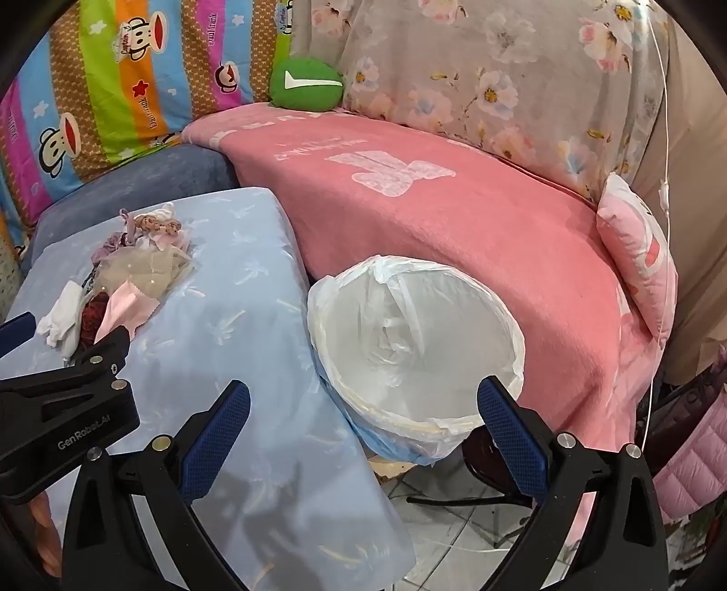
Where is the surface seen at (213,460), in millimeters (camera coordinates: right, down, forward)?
(-50, 51, 73)

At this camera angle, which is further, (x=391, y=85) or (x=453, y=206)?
(x=391, y=85)

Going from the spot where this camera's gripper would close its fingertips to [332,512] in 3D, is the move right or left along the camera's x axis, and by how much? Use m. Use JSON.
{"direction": "left", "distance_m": 0.027}

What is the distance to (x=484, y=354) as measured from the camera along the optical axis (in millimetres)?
371

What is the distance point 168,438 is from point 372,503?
0.186m

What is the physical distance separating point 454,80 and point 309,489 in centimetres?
114.0

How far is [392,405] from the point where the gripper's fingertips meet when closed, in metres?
0.384

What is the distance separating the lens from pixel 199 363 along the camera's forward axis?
0.818 feet

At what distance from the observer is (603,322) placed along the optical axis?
328mm

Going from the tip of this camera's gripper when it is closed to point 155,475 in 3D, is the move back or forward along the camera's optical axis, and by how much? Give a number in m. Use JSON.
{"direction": "back", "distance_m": 0.080}

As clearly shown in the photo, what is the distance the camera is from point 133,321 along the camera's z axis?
0.803ft

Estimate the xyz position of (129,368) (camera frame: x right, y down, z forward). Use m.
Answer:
(-0.260, 0.069, 0.223)

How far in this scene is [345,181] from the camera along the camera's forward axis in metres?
0.483

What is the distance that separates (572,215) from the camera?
57.6cm

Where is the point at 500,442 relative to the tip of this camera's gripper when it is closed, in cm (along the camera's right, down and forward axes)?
(4.5, 1.0, -4.8)

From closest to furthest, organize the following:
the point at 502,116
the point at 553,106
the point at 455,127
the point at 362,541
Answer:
the point at 362,541, the point at 553,106, the point at 502,116, the point at 455,127

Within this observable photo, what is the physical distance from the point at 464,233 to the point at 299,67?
1197 millimetres

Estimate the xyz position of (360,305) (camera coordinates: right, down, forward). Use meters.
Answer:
(-0.007, 0.000, 0.401)

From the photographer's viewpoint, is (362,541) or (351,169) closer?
(362,541)

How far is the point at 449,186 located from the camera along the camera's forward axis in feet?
1.779

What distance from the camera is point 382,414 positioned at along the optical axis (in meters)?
0.224

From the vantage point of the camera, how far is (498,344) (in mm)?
344

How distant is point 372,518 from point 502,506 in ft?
3.113

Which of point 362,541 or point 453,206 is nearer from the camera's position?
point 362,541

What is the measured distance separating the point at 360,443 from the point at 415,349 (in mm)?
280

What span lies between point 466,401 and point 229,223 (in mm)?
476

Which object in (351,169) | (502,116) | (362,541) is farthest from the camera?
(502,116)
